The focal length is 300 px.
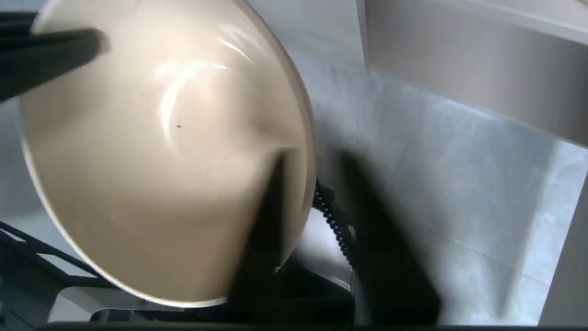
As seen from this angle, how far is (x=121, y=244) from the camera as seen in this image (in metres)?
0.15

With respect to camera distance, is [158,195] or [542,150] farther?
[542,150]

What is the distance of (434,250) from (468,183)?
0.16 meters

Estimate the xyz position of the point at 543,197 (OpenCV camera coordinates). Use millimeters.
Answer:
(502, 67, 597)

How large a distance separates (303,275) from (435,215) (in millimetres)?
343

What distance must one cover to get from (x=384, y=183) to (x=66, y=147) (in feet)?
2.06

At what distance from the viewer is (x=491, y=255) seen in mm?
627

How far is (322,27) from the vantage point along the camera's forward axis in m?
0.40

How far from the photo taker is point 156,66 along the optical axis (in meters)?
0.15

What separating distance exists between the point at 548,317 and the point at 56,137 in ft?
2.21

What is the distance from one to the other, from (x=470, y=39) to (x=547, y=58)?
0.12 meters

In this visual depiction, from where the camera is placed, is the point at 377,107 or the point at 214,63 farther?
the point at 377,107

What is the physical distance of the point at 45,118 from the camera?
13.4cm

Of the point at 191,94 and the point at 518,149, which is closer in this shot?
the point at 191,94

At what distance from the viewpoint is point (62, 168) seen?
5.55 inches

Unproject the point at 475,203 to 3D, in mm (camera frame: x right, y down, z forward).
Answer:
(386, 84, 633)

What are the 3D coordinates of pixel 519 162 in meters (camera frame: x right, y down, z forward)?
(0.462, -0.003, 0.608)

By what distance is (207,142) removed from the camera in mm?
160

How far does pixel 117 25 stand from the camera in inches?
6.04

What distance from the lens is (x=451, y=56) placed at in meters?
0.51

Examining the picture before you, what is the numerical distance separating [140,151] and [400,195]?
613 millimetres
